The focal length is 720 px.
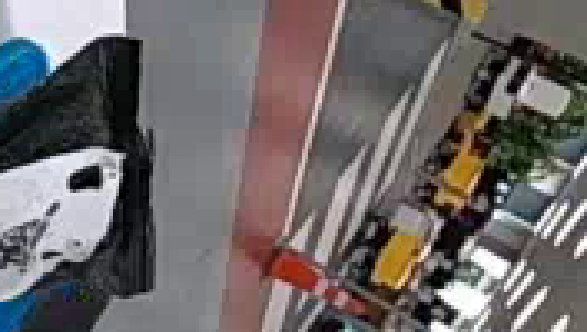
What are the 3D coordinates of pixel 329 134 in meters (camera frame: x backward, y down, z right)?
(-5.064, -0.210, 0.229)

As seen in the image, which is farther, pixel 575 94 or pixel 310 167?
pixel 575 94

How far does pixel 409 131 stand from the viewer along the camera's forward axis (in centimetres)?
819.7

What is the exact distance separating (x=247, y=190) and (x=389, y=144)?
3.690 meters

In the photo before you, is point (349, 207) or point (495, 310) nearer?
point (349, 207)

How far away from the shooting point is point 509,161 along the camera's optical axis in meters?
11.361

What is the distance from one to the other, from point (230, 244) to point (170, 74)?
186.4 cm

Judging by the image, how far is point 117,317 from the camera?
3198 mm

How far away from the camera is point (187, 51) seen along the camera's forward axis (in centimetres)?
258.3

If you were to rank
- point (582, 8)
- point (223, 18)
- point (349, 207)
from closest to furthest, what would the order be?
point (582, 8)
point (223, 18)
point (349, 207)

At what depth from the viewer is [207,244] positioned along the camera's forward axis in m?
3.850

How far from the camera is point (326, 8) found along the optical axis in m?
3.731

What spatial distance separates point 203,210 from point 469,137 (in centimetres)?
828.6

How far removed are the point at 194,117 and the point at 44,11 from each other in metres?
2.352

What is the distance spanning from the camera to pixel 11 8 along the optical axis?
53.6 centimetres

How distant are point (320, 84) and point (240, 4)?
155.5 cm

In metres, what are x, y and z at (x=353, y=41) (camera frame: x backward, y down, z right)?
(-4.477, -0.740, 0.336)

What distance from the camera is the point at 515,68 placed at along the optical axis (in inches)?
409.43

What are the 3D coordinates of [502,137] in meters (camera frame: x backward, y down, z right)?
(-11.334, -0.396, 3.045)

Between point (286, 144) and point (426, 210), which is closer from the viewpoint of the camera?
point (286, 144)

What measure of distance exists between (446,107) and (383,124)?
3544 millimetres

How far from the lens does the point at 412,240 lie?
30.737 feet

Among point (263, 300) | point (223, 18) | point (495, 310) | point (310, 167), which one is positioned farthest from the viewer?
point (495, 310)
